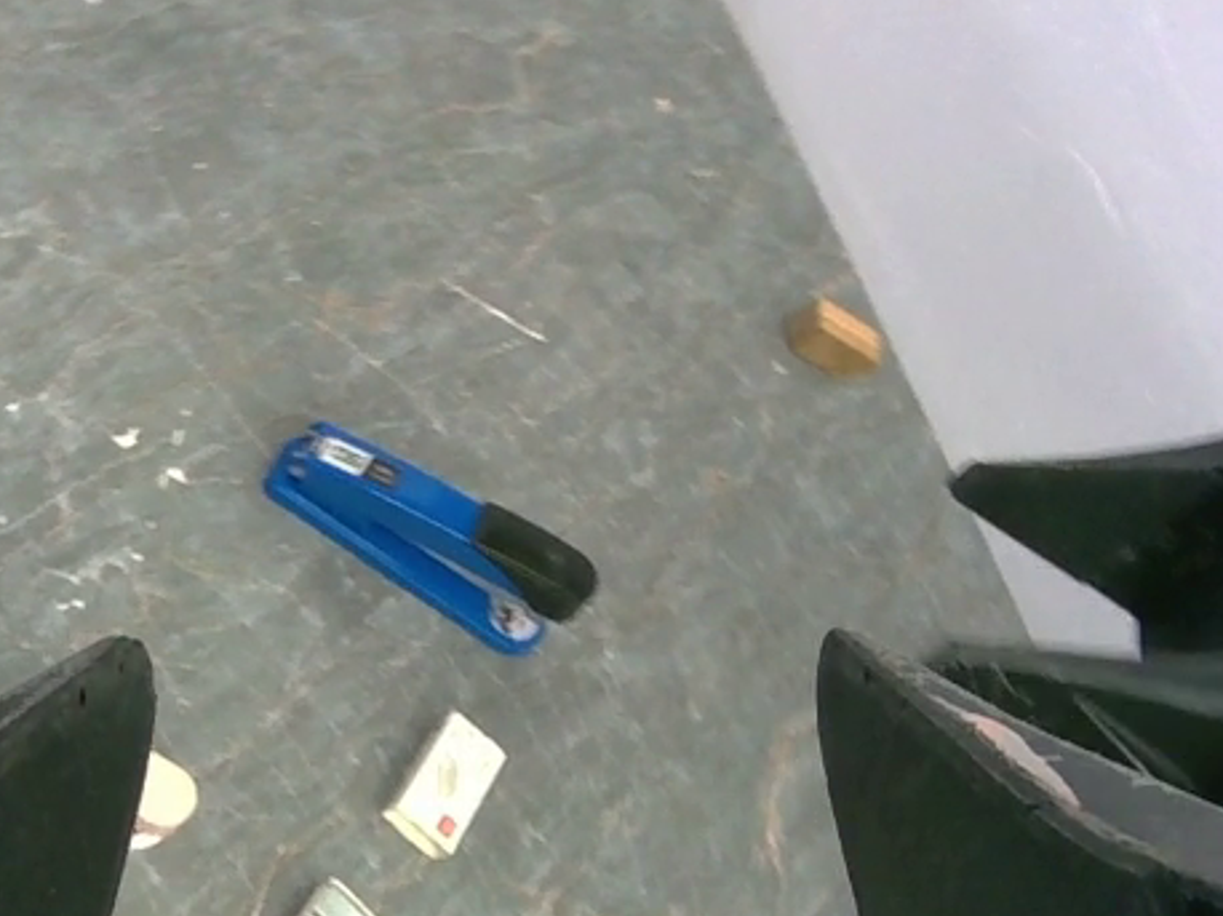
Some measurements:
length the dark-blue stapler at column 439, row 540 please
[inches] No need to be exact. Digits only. 6
